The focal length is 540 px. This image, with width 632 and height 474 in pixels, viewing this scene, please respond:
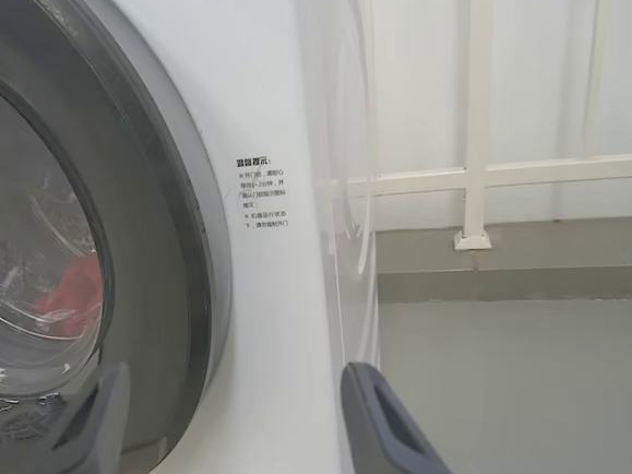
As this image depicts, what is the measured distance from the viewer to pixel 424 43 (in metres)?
1.002

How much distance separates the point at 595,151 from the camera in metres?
1.064

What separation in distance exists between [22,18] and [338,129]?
0.747 feet

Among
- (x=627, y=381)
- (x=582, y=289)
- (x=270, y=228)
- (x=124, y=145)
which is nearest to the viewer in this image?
(x=124, y=145)

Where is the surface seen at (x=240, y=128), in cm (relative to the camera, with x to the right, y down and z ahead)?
(-4.5, -6.3, 31.8)

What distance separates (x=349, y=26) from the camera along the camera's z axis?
1.648 feet

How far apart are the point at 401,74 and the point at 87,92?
0.818 m

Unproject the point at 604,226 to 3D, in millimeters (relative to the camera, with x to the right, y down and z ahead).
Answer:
(552, -16, 1146)

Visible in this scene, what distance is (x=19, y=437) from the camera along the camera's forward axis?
401 millimetres

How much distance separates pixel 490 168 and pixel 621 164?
21.8 centimetres

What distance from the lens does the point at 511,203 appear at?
1.132 m

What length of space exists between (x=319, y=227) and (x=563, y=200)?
0.916 m

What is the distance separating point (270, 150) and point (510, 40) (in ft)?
2.666

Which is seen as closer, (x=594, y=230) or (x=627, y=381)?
(x=627, y=381)

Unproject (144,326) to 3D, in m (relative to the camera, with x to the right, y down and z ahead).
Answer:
(-0.110, 0.057, 0.330)

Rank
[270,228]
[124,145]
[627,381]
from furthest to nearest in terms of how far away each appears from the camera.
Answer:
[627,381] → [270,228] → [124,145]

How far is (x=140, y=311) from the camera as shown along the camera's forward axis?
12.91 inches

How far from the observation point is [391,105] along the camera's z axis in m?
1.043

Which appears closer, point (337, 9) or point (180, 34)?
point (180, 34)

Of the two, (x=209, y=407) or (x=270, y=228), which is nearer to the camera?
(x=270, y=228)

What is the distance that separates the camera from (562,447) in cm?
73.3

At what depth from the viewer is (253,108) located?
1.026ft

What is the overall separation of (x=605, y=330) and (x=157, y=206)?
0.922 m
